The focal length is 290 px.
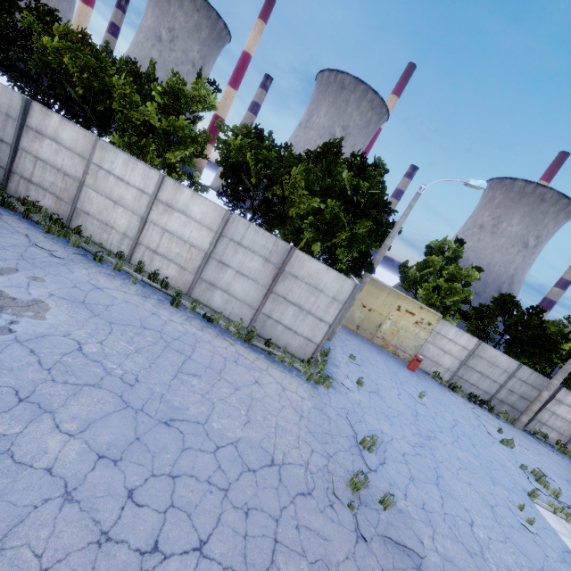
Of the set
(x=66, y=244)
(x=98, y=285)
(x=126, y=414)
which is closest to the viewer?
(x=126, y=414)

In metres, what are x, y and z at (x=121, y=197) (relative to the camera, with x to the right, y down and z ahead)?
(-6.21, -3.34, 10.84)

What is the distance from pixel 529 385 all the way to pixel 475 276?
10.1 m

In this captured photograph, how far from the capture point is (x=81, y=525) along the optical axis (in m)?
3.65

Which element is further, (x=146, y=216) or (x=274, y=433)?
(x=146, y=216)

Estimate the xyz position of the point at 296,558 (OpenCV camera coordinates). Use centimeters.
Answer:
(18, 439, 460)

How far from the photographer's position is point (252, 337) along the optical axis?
10.2 meters

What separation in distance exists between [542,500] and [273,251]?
46.2 feet

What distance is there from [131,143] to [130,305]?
243 inches

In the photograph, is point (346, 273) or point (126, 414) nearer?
point (126, 414)

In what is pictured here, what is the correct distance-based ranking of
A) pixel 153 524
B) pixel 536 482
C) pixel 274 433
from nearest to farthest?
pixel 153 524 < pixel 274 433 < pixel 536 482

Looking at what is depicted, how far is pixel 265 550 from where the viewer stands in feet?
14.7

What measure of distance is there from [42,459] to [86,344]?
9.17ft

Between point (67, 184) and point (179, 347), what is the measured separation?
837cm

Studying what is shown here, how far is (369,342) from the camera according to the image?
63.8 ft

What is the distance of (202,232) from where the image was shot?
35.4ft

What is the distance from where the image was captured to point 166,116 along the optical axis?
1223 centimetres

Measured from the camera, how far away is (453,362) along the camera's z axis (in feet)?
63.6

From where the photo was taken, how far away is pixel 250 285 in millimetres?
11102

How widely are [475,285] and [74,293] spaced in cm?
9294

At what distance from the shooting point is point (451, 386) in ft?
62.2

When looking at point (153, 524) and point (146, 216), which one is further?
point (146, 216)

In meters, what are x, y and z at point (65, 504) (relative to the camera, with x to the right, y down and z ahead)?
(-2.89, 2.88, 3.75)
